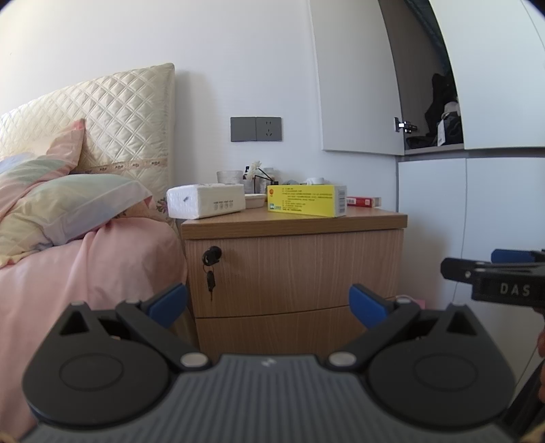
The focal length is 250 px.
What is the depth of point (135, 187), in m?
0.484
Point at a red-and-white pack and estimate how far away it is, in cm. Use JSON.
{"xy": [362, 201], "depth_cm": 57.4}
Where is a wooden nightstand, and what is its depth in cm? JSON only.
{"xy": [292, 269], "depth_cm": 42.5}
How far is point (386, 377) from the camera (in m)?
0.049
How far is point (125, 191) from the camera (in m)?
0.456
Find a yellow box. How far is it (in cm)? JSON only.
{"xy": [306, 200], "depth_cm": 44.4}
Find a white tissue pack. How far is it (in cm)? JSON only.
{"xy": [206, 201], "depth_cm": 43.2}
